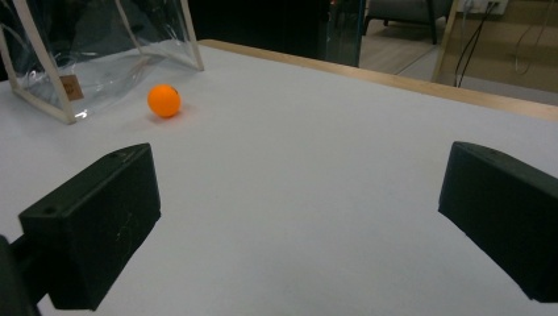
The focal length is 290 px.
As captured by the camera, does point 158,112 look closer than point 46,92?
Yes

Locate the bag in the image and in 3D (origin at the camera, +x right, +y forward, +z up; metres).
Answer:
(99, 59), at (-0.337, 0.534, 0.184)

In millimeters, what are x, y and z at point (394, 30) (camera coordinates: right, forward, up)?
(1384, 3405, 1518)

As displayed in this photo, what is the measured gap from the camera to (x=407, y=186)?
0.802 ft

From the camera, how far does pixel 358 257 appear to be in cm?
19.2

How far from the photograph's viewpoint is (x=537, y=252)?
63 millimetres

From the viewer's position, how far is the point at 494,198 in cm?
7.2

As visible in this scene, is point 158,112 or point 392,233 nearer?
point 392,233

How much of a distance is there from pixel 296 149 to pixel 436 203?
0.447ft

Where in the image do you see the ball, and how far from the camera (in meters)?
(163,100), 0.353 meters

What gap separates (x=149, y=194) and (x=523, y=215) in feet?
0.31

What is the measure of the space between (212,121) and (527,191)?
0.33 meters

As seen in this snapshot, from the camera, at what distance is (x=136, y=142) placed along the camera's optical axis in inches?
12.77

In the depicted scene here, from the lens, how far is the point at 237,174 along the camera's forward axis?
271 millimetres

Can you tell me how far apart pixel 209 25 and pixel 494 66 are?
49.68 inches

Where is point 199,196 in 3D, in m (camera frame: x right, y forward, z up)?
(-0.068, 0.248, -0.034)

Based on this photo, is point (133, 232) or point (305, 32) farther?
point (305, 32)

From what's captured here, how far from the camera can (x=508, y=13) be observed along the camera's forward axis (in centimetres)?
117.4

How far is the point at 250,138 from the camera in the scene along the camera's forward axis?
31.9 centimetres
